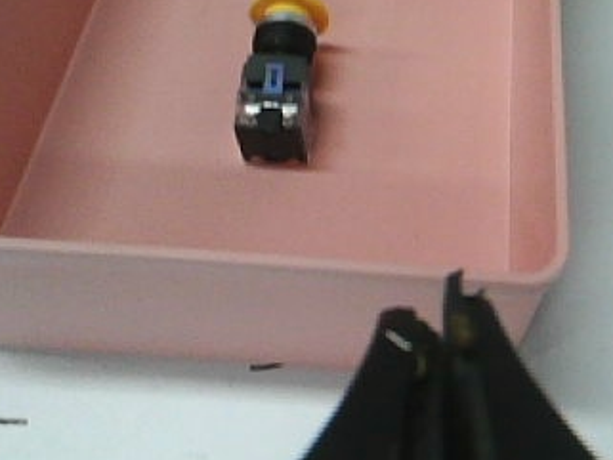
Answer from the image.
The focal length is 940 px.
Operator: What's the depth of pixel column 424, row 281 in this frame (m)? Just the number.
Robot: 0.293
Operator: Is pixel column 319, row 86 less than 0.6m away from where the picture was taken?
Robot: Yes
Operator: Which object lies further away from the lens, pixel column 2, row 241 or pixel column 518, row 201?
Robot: pixel column 518, row 201
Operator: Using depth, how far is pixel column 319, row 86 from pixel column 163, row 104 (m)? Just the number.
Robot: 0.075
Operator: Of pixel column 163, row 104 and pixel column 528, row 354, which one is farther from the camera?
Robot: pixel column 163, row 104
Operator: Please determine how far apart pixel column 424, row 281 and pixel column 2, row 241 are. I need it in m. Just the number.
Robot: 0.131
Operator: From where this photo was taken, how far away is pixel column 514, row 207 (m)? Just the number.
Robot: 0.401
